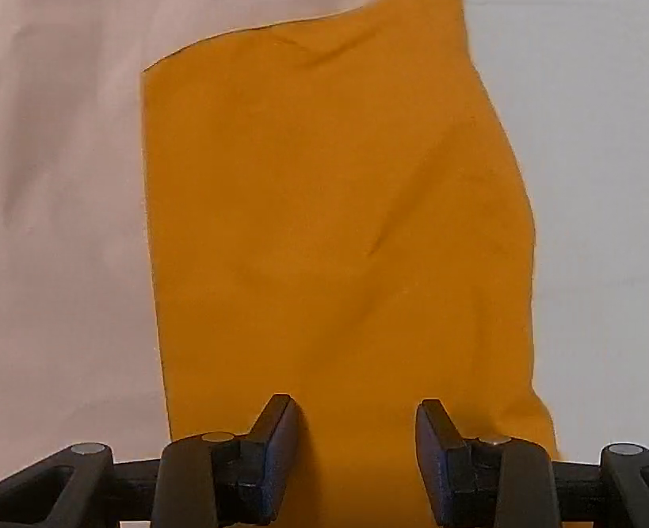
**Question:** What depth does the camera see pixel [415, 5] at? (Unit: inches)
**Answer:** Approximately 8.3 in.

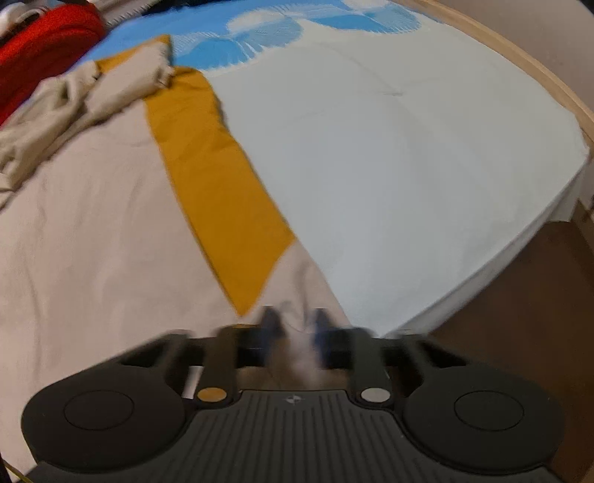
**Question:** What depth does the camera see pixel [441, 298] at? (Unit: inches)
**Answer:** Approximately 6.8 in.

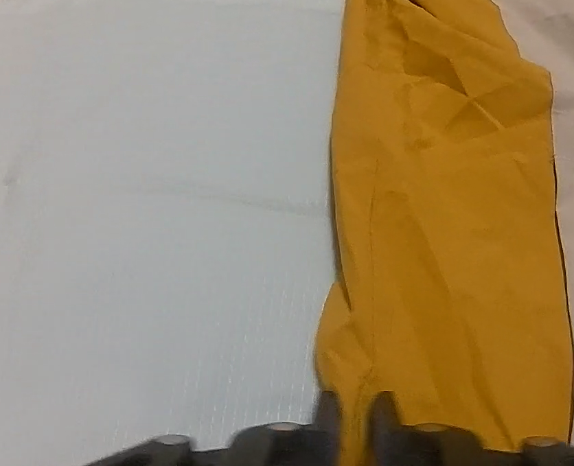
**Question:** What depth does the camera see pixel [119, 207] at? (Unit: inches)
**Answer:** Approximately 7.4 in.

